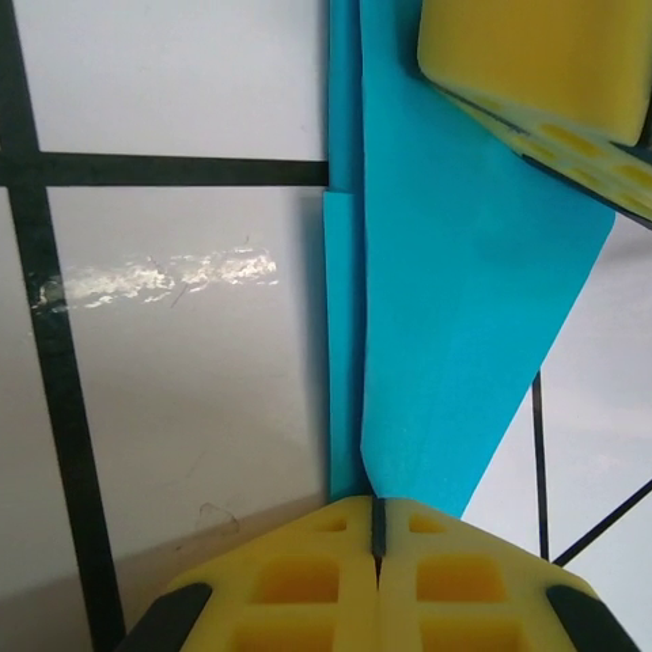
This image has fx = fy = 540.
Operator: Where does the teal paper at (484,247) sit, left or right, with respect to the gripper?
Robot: right
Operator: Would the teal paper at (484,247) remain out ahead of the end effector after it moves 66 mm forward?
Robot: No.
